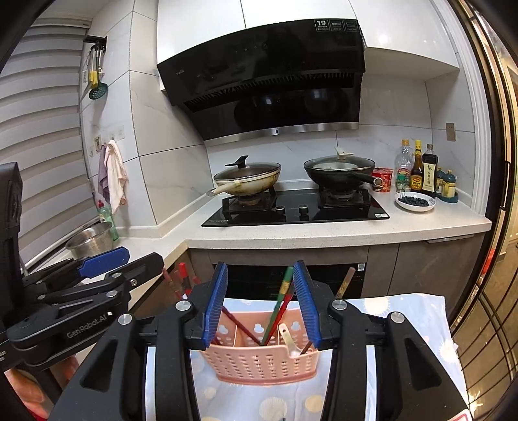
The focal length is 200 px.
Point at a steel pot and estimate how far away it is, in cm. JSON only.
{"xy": [256, 177], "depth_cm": 81.5}
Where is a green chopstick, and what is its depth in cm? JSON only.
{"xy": [279, 301], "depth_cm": 26.1}
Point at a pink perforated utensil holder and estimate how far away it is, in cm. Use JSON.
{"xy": [240, 361], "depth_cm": 23.3}
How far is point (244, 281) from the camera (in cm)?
77.8
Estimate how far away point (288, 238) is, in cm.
63.9
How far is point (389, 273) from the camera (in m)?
0.616
